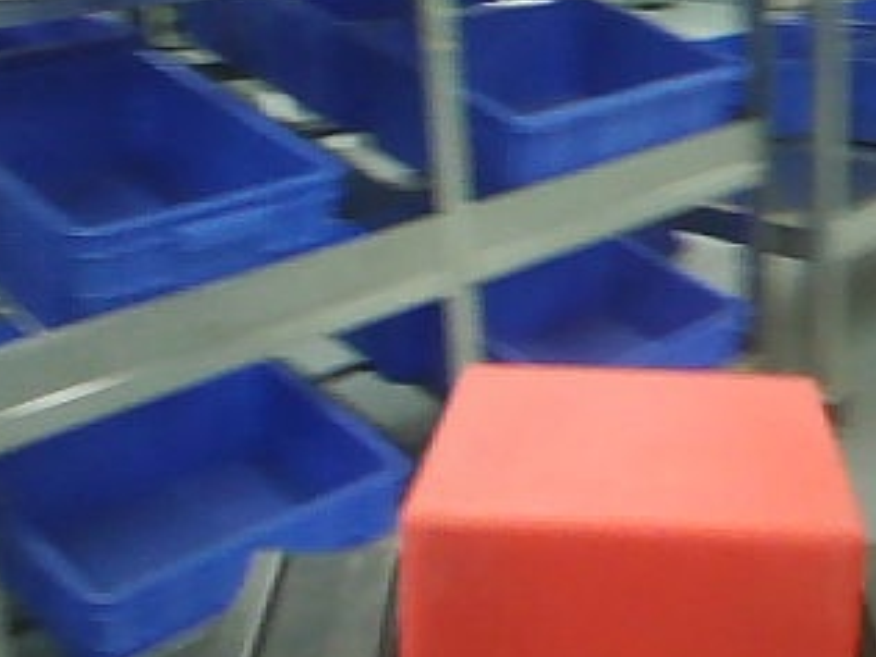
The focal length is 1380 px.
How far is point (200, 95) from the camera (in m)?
1.77
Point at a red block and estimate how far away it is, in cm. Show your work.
Position in the image: (625, 652)
Edge pixels: (397, 628), (857, 652)
Span in the image = sqrt((857 - 397)^2 + (652 - 628)^2) = 461 px
Actual span ≈ 3.2 cm
Depth = focal length * actual span / span in the image = 1380 * 3.2 / 461 = 9.6 cm
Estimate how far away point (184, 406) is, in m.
1.77
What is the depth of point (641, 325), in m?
2.18
